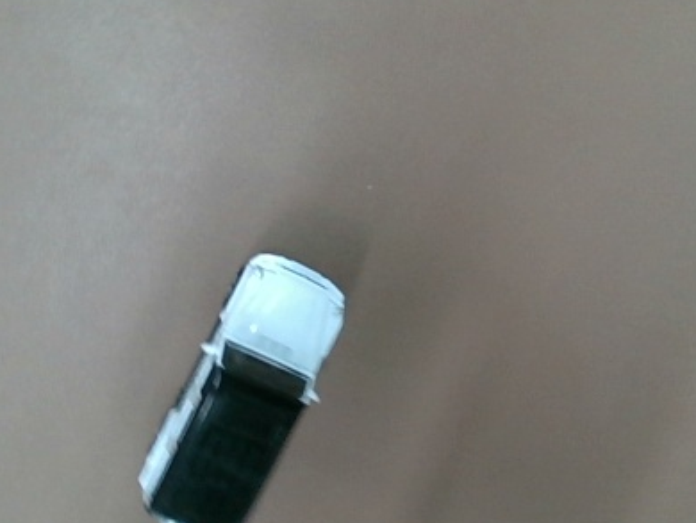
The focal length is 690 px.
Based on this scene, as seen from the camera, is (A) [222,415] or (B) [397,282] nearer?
(A) [222,415]

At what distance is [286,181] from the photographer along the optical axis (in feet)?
1.07

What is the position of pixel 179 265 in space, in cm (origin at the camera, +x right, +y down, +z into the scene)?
(-7.9, 0.2, 32.2)

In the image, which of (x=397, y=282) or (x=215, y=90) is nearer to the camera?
(x=215, y=90)

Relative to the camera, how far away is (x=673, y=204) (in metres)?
0.37

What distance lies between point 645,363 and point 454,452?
11.6 centimetres

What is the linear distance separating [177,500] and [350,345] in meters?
0.11

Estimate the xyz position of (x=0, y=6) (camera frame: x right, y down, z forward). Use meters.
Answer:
(-0.148, -0.108, 0.297)

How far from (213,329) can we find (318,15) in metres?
0.15

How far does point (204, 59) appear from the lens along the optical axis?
31.5 cm

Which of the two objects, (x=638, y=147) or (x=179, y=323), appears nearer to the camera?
(x=179, y=323)

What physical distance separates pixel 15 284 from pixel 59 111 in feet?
0.26

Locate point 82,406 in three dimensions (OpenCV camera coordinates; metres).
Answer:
(-0.125, 0.068, 0.320)

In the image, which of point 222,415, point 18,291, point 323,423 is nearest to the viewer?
point 222,415

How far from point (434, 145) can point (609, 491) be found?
0.21m

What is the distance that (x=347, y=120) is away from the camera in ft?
1.08

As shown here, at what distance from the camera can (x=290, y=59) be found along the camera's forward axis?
1.057 ft

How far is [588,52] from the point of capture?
34.8 cm

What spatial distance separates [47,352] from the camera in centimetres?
31.5

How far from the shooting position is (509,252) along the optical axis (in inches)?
13.85

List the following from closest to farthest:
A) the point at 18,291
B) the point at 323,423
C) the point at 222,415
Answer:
the point at 222,415
the point at 18,291
the point at 323,423

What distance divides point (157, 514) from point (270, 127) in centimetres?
17.9

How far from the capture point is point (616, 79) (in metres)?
0.35
